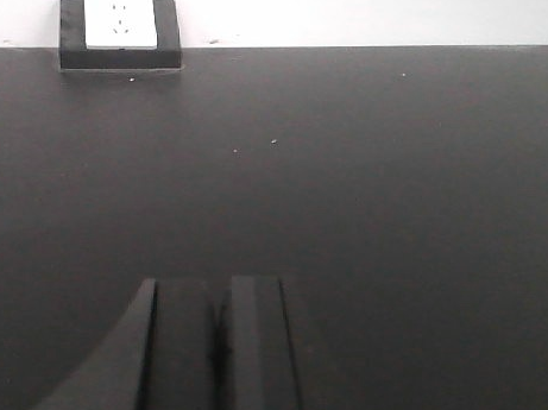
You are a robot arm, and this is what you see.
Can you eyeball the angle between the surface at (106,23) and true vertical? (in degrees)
58
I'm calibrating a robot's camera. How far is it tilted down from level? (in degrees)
31
